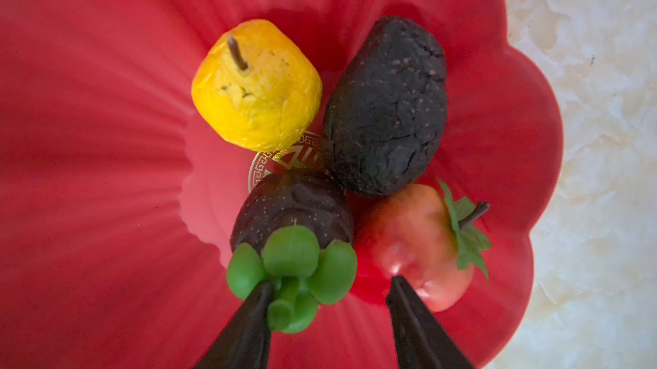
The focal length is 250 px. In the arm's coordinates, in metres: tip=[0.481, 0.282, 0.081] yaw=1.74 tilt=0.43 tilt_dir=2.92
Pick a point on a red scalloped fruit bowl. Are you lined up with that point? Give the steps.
Red scalloped fruit bowl: pixel (115, 180)
Spot straight below the gripper: (333, 293)
Offset right in the picture: about -0.096 m
Offset up in the picture: about 0.037 m
Picture right, in the arm's axes = (cos(yaw), sin(yaw)) = (cos(1.74), sin(1.74)) = (-0.168, 0.986)
Picture up, in the arm's axes = (-sin(yaw), cos(yaw)) = (-0.986, -0.168)
Move = offset right * picture right + offset up * picture up = -0.096 * (-0.168, 0.986) + 0.037 * (-0.986, -0.168) = (-0.020, -0.101) m
Goal = tip + move = (0.481, 0.282) + (-0.020, -0.101) = (0.461, 0.181) m
Length of the move = sqrt((-0.020)^2 + (-0.101)^2) = 0.103 m
Lined up (within 0.02 m)? 0.103 >= 0.02, so no
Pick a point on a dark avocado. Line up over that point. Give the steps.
Dark avocado: pixel (386, 109)
Spot straight below the gripper: (333, 293)
Offset right in the picture: about 0.022 m
Offset up in the picture: about 0.067 m
Picture right, in the arm's axes = (cos(yaw), sin(yaw)) = (cos(1.74), sin(1.74)) = (-0.168, 0.986)
Picture up, in the arm's axes = (-sin(yaw), cos(yaw)) = (-0.986, -0.168)
Move = offset right * picture right + offset up * picture up = 0.022 * (-0.168, 0.986) + 0.067 * (-0.986, -0.168) = (-0.070, 0.010) m
Goal = tip + move = (0.481, 0.282) + (-0.070, 0.010) = (0.411, 0.292) m
Length of the move = sqrt((-0.070)^2 + 0.010^2) = 0.071 m
Lined up before the move (within 0.02 m)? 0.071 >= 0.02, so no
